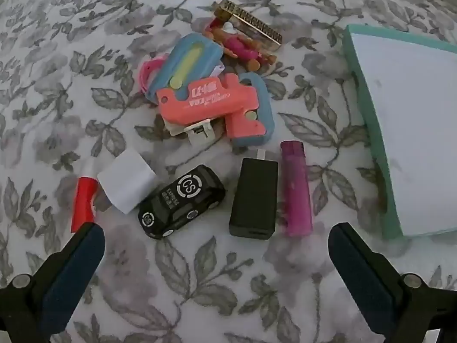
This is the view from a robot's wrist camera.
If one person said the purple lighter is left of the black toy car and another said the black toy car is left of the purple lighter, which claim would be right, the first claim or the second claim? the second claim
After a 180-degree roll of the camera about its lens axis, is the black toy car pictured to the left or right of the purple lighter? right
